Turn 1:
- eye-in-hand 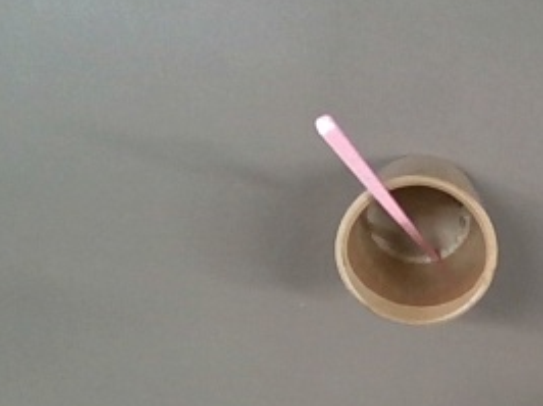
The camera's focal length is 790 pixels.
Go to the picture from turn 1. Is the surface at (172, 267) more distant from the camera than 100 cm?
no
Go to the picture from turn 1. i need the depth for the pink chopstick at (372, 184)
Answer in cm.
38.2 cm
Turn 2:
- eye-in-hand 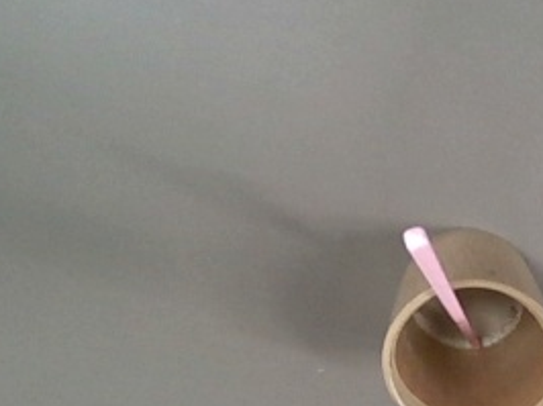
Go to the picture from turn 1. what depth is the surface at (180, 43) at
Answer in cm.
54.0 cm
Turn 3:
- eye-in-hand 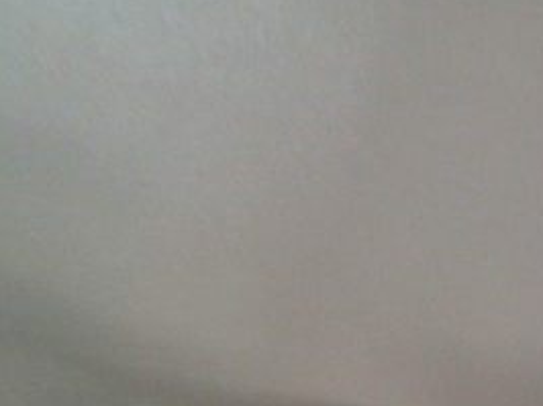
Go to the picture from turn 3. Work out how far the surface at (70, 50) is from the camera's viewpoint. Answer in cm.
32.3 cm
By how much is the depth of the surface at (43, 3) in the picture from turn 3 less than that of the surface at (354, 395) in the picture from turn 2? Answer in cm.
16.5 cm
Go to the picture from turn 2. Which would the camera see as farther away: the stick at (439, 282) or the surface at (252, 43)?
the surface at (252, 43)
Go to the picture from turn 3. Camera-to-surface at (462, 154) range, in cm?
29.4 cm
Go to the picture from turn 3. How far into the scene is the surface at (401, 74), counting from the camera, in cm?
29.8 cm
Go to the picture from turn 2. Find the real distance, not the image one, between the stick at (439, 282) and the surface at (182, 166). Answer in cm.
22.1 cm
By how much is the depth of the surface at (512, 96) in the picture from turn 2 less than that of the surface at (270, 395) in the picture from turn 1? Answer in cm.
12.5 cm
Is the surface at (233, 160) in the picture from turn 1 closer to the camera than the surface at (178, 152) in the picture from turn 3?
no
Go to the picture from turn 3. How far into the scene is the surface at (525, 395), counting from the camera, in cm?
29.3 cm
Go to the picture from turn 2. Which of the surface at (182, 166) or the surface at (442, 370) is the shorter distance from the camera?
the surface at (442, 370)
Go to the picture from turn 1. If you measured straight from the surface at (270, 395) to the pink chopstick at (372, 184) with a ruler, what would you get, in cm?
23.9 cm
